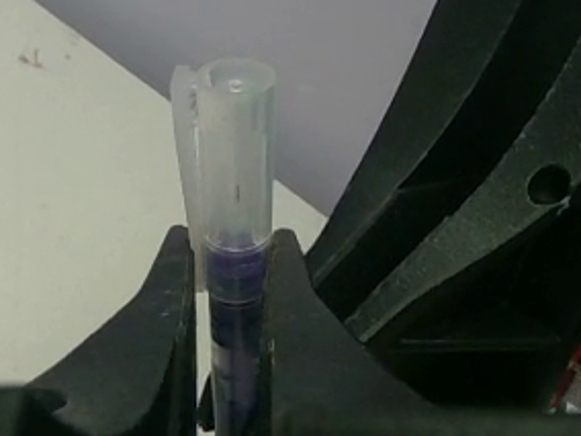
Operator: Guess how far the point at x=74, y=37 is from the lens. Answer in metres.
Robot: Depth: 0.853 metres.
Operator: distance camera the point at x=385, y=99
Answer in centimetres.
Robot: 81.6 centimetres.
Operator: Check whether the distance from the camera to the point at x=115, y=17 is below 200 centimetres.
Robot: Yep.
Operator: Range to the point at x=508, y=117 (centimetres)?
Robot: The camera is 19.4 centimetres from the point at x=508, y=117.
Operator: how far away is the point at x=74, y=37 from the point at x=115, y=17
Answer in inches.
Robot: Straight line: 2.4 inches.
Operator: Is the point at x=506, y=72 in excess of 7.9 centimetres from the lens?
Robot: Yep.
